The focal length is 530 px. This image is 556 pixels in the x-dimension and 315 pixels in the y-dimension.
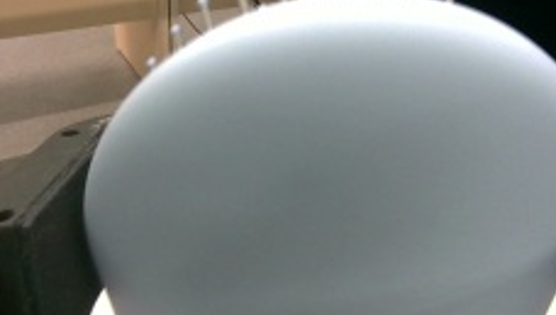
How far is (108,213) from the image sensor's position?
0.077 metres

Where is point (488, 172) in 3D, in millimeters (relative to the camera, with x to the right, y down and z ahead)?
(28, 2, 71)

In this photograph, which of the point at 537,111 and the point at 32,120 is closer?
the point at 537,111

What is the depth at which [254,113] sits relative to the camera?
6.9cm

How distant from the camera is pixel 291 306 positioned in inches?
2.98

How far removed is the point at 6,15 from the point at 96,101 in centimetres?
51.0

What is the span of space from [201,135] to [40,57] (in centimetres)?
225.4

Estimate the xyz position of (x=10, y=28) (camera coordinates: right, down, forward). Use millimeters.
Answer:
(-716, -347, 1397)

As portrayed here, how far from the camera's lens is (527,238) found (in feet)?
0.246

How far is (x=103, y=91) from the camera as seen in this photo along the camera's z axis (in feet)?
6.231

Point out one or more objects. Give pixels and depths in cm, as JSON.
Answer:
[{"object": "blue brush", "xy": [342, 203], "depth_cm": 7.1}]

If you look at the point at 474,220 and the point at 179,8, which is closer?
the point at 474,220

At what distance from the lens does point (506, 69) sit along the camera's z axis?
7.0cm

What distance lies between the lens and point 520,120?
0.233 ft

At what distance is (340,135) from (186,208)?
2.3cm

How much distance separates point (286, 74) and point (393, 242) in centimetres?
2.7

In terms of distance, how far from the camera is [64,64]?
2045 mm

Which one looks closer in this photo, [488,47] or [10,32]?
[488,47]
